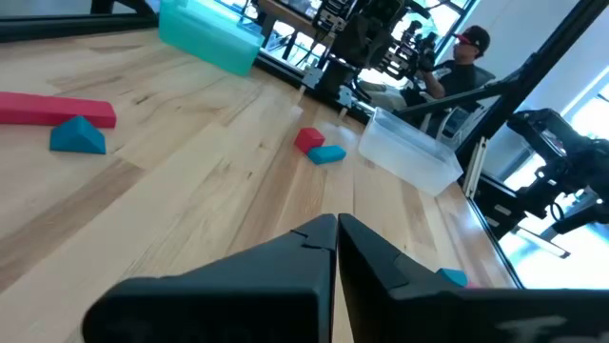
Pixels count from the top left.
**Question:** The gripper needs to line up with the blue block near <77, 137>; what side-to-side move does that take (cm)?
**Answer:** 21.1 left

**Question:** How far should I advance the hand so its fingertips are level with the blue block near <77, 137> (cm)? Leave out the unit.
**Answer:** 16.3

